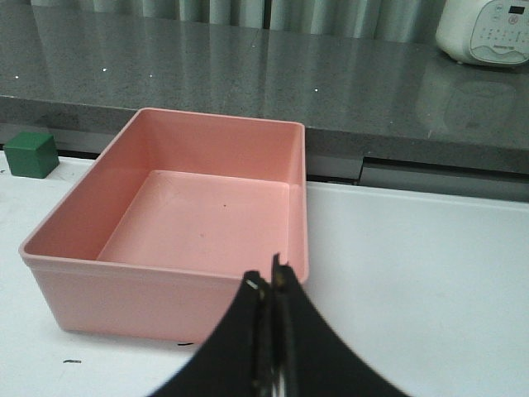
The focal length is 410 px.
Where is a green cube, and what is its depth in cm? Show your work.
Pixel: (31, 156)
Opposite edges: (30, 132), (30, 176)
Apparent size = 176 - 132 = 44 px
Actual size: about 6.5 cm
Depth = focal length * actual size / apparent size = 410 * 6.5 / 44 = 60.6 cm
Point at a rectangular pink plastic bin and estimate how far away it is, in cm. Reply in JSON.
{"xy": [190, 203], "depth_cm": 57.0}
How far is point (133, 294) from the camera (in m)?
0.348
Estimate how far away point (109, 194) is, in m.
0.489
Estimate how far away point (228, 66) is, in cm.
81.7
